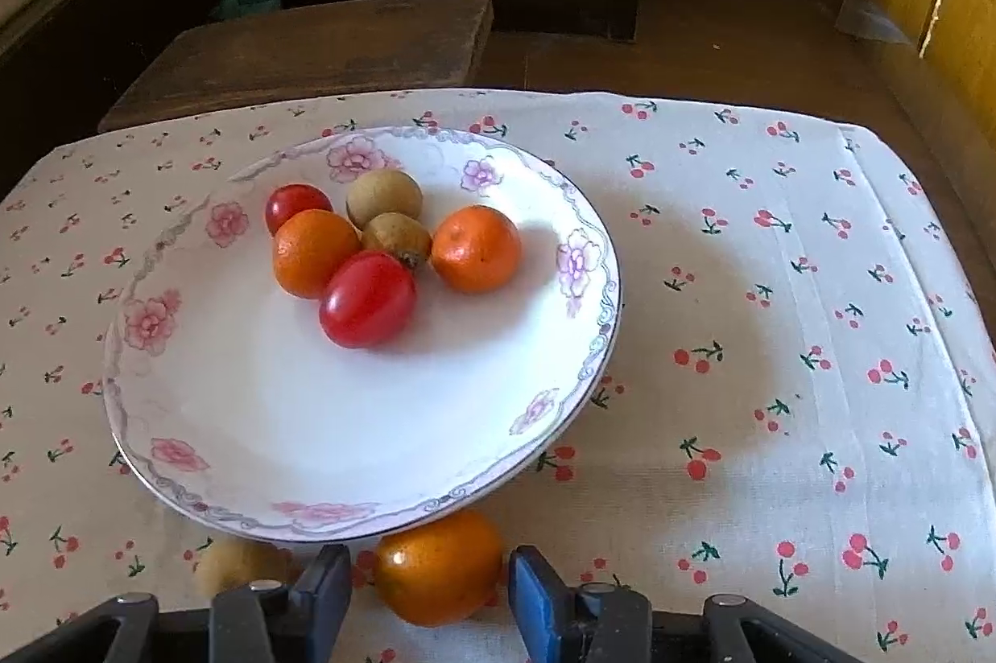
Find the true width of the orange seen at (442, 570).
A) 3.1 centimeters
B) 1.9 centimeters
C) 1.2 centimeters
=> A
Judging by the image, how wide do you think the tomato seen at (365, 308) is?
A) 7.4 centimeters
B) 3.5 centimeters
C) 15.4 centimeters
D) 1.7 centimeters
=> B
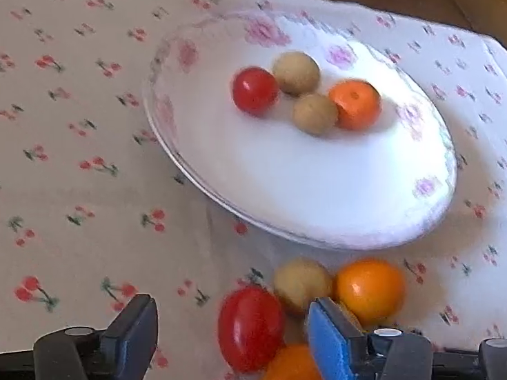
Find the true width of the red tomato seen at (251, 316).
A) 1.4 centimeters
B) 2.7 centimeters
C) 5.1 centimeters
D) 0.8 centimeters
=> B
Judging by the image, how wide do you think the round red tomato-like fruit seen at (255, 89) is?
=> 2.7 centimeters
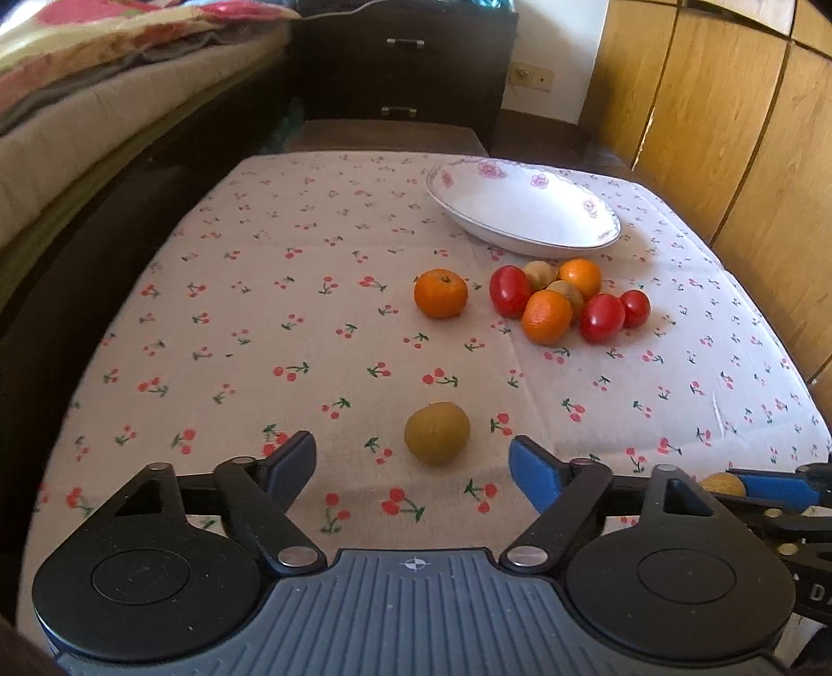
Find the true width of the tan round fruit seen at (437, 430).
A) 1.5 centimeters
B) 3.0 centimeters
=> B
